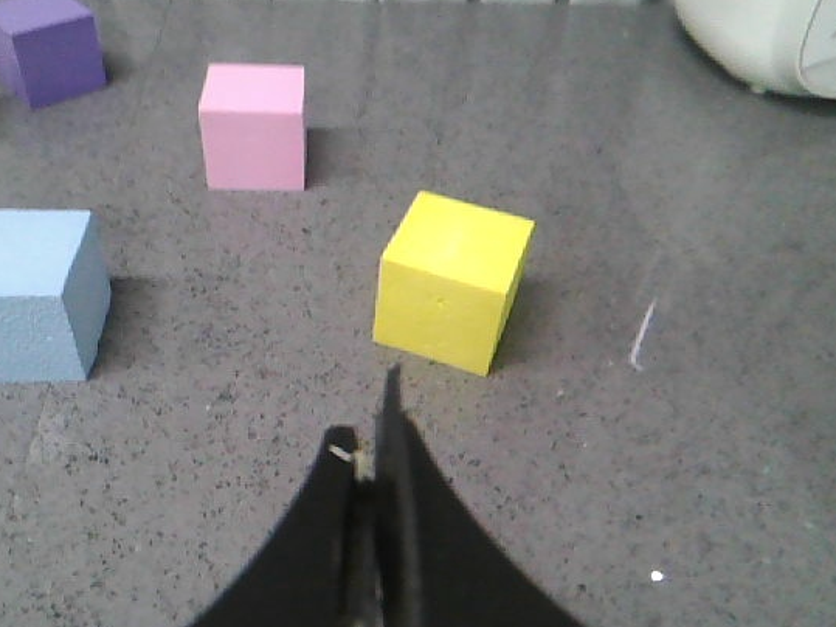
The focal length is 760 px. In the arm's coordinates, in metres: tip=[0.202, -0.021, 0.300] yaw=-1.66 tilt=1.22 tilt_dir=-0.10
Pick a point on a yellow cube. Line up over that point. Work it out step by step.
Yellow cube: pixel (453, 258)
Going straight down, the gripper lands: below the image
Gap right in the image ≈ 0.042 m
Gap up in the image ≈ 0.212 m
Image right, in the arm's axes = (cos(yaw), sin(yaw)) = (cos(-1.66), sin(-1.66)) = (-0.089, -0.996)
Image up, in the arm's axes = (-sin(yaw), cos(yaw)) = (0.996, -0.089)
Move = gap right * image right + gap up * image up = 0.042 * (-0.089, -0.996) + 0.212 * (0.996, -0.089) = (0.207, -0.061) m
New position = tip + move = (0.202, -0.021) + (0.207, -0.061) = (0.409, -0.082) m
Distance to move = sqrt(0.207^2 + (-0.061)^2) = 0.216 m
Lined up before the move (within 0.02 m)? 0.216 >= 0.02, so no
